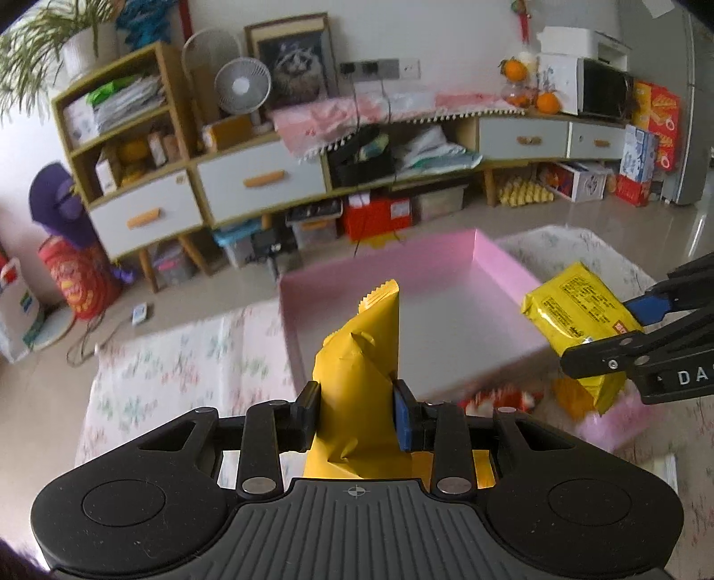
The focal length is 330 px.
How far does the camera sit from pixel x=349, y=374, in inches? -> 5.1 in
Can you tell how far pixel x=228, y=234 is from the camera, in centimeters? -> 102.1 cm
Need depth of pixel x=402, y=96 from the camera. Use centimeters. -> 91.6 cm
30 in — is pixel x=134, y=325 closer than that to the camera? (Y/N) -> N
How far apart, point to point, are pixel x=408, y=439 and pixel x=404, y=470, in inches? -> 1.2 in
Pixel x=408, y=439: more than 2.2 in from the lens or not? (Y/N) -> Y
